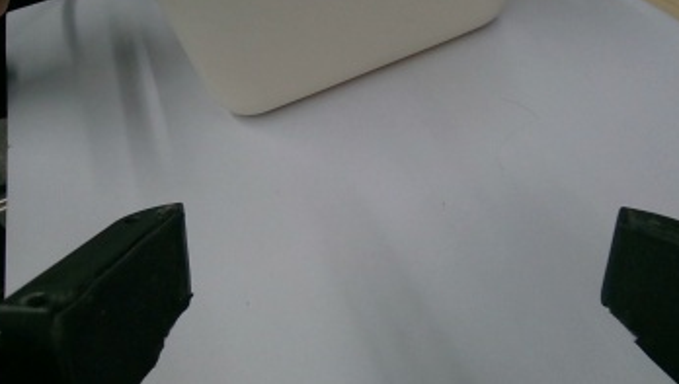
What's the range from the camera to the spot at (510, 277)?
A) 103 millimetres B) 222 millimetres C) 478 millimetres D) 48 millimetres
B) 222 millimetres
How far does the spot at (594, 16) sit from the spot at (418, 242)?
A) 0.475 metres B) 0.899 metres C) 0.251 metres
C) 0.251 metres
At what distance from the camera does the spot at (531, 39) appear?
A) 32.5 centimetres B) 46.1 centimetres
A) 32.5 centimetres
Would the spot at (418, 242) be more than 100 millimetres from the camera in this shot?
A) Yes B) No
A) Yes
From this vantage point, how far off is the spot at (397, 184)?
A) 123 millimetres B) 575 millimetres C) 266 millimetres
C) 266 millimetres
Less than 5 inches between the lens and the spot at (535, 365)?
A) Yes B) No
B) No
